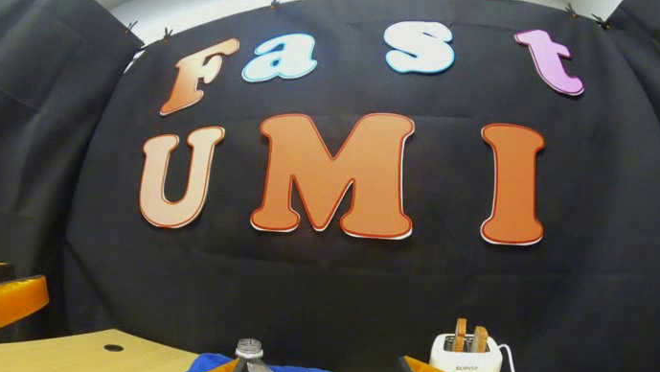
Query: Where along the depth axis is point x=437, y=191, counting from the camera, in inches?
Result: 25.5 in.
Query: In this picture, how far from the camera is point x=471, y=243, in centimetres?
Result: 60.0 cm.
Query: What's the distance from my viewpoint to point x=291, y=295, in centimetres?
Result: 65.6 cm.
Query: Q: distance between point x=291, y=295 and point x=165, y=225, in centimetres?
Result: 43.0 cm.
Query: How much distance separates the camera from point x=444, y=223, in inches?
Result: 24.6 in.
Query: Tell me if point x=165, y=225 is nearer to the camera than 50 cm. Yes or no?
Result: No.
